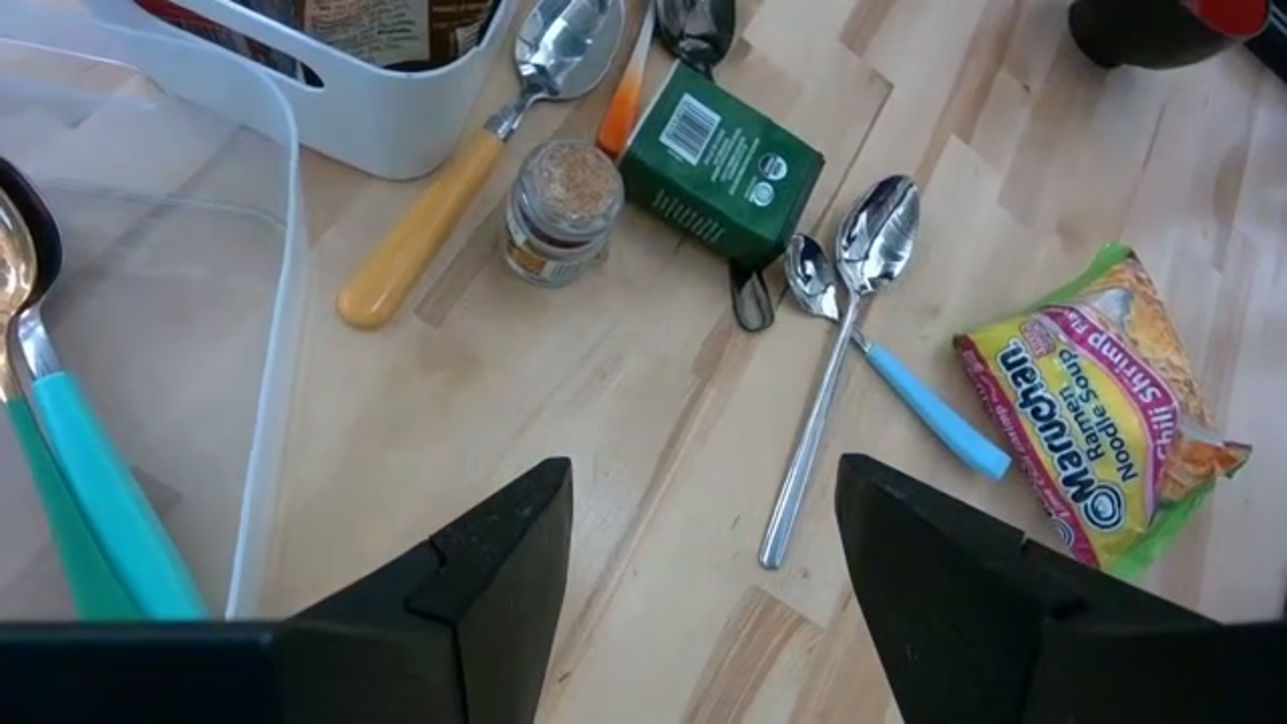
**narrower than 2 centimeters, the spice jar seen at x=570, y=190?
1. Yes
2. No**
2

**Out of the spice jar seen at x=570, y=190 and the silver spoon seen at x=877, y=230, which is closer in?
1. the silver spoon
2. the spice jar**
2

